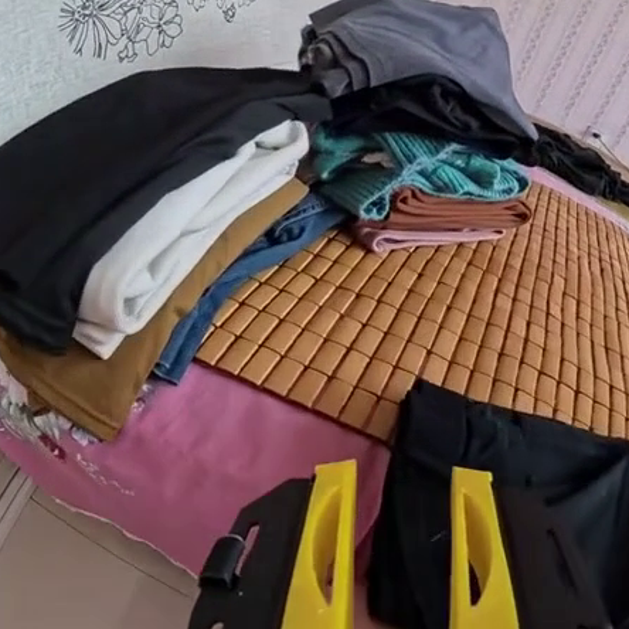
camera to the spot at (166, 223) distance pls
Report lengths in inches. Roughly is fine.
~13 in
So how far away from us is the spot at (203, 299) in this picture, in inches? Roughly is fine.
~17 in
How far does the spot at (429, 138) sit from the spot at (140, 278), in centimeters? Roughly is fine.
~38 cm
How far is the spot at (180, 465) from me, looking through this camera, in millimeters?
~353 mm
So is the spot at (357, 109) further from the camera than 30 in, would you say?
no
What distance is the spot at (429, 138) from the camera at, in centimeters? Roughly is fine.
~50 cm
